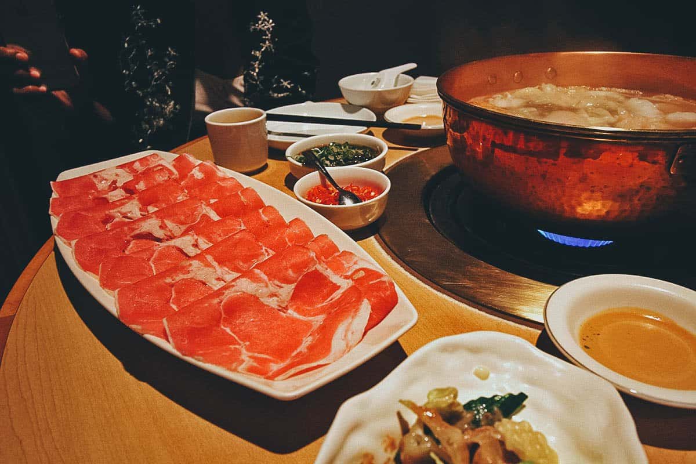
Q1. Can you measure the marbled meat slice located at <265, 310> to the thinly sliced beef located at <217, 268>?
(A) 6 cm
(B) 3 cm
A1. (A)

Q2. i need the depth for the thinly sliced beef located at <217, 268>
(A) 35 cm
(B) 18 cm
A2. (A)

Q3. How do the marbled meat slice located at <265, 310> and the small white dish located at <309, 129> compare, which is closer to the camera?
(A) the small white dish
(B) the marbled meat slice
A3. (B)

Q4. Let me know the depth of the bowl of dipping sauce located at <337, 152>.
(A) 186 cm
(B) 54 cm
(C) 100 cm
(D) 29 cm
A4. (B)

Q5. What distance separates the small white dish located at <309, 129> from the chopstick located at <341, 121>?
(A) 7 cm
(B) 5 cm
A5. (A)

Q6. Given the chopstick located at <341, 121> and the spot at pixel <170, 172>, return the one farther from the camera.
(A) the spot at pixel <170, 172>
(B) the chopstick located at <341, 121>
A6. (B)

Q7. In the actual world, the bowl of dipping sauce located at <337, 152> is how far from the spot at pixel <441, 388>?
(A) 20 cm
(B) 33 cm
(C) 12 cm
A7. (B)

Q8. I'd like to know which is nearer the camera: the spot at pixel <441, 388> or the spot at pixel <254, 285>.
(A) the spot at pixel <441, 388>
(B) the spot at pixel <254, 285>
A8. (A)

